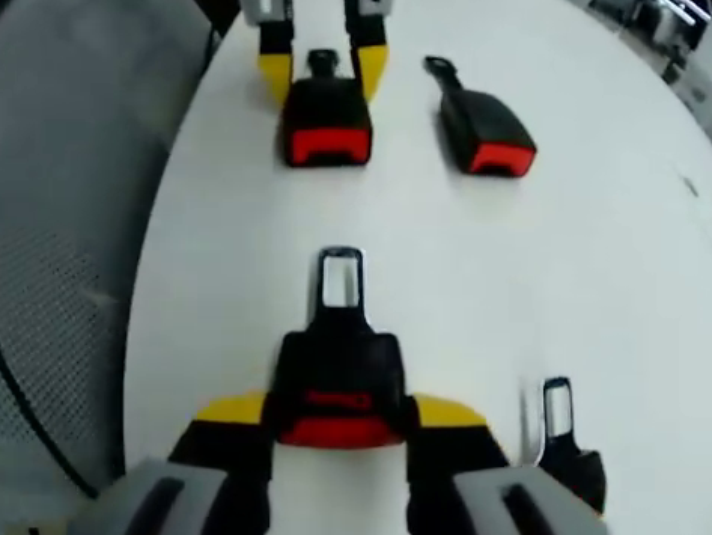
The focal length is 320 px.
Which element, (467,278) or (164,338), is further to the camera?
(467,278)

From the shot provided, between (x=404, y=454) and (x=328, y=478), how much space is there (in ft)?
0.11

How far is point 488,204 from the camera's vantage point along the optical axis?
18.7 centimetres

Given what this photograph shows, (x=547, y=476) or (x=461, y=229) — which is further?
(x=461, y=229)

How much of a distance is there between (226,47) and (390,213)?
27.3cm

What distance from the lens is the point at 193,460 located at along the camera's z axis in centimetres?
6.3

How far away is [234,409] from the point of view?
9.0 cm

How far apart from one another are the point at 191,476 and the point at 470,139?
0.666 feet

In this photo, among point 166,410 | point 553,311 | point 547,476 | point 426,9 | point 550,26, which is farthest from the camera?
point 550,26

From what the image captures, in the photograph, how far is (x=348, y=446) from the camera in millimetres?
107

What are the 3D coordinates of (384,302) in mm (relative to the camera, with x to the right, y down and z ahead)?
(14, 17, 155)

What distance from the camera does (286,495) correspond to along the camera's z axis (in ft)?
0.37

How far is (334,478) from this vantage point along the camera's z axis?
0.385 ft

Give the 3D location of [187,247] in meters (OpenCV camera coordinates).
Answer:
(-0.093, -0.010, 0.159)

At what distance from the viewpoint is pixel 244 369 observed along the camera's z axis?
0.14 m

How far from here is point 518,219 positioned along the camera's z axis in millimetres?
184

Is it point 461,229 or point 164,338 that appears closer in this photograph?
point 164,338

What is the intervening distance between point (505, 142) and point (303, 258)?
13.9 cm

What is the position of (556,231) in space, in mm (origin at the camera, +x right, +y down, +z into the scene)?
(136, -23, 183)

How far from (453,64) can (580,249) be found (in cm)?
21.8

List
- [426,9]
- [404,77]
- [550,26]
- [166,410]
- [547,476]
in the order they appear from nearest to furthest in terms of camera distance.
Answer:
[547,476]
[166,410]
[404,77]
[426,9]
[550,26]

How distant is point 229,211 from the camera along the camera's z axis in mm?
171

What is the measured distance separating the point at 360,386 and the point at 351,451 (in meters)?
0.04
